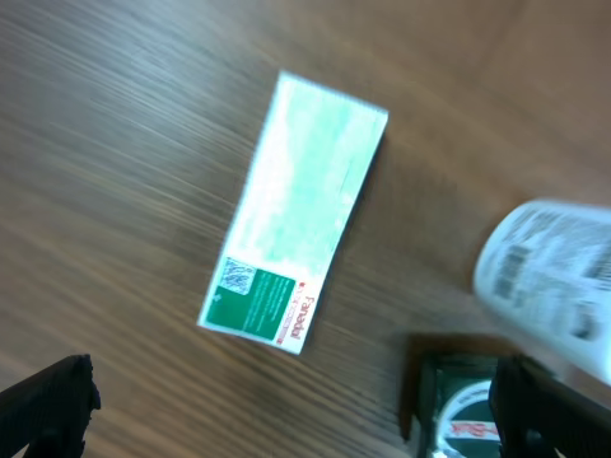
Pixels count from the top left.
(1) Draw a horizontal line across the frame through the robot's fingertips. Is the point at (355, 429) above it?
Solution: no
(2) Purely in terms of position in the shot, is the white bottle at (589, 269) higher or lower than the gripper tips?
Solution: higher
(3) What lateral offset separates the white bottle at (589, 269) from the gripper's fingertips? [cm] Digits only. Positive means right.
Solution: +11
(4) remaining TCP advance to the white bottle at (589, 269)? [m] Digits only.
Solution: 0.06
